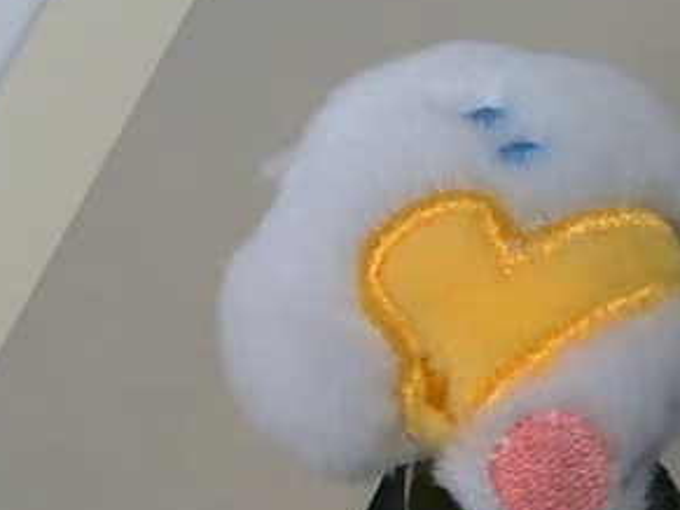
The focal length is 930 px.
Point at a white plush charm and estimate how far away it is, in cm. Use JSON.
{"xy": [459, 293], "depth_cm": 7.6}
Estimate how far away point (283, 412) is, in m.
0.081
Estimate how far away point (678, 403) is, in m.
0.073
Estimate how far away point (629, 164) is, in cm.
8.2
